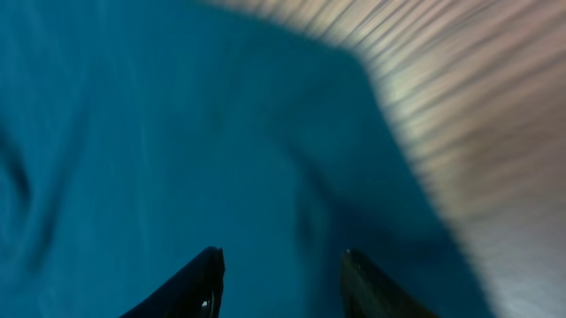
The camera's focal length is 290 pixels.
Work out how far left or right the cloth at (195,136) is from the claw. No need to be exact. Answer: 5 cm left
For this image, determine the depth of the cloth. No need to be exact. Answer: approx. 18 cm
